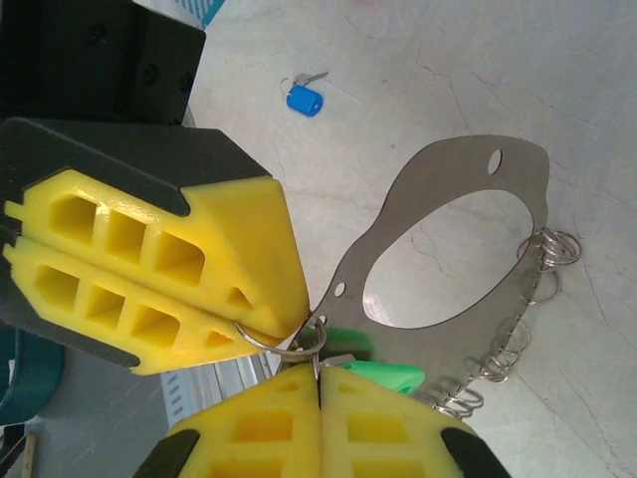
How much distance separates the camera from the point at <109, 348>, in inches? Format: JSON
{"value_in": 3.6}
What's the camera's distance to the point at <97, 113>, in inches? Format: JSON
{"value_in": 4.3}
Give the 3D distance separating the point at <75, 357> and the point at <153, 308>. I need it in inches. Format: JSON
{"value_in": 22.8}
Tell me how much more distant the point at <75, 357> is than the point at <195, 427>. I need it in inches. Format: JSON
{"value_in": 19.4}
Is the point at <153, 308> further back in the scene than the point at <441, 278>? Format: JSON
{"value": false}
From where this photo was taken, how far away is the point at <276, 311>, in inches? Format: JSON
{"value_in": 3.4}
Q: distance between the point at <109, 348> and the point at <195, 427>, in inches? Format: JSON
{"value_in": 1.6}
